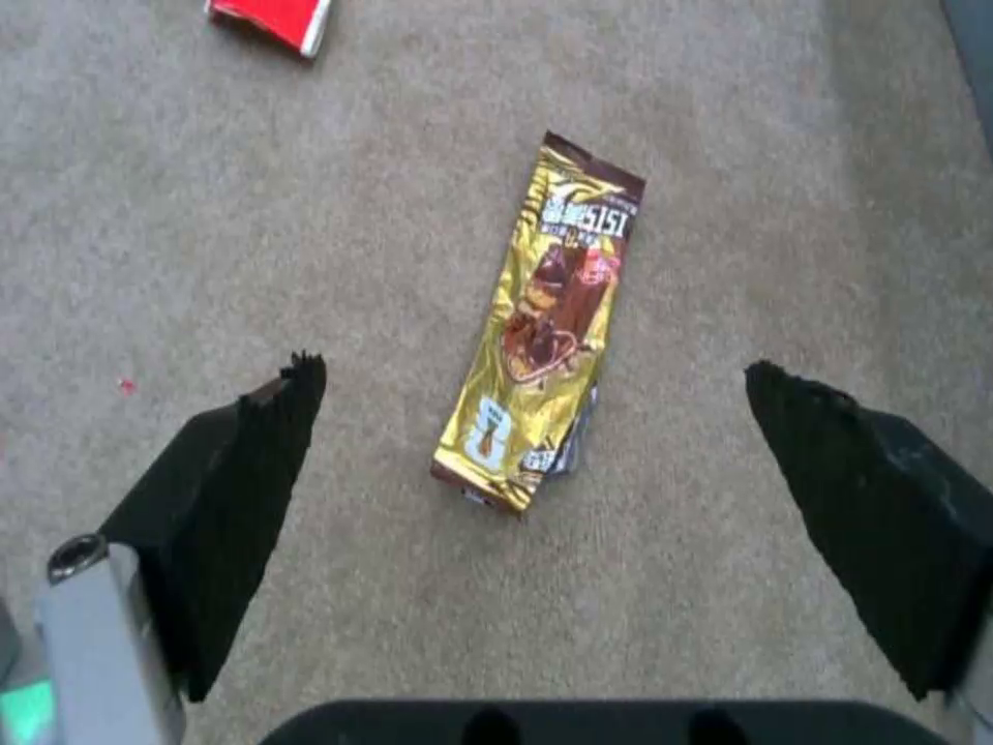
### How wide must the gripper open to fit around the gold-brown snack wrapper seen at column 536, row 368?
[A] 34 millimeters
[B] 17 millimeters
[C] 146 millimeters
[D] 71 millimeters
D

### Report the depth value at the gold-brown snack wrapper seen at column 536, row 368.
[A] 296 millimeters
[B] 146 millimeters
A

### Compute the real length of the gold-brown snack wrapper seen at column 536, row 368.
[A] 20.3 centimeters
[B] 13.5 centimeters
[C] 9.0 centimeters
A

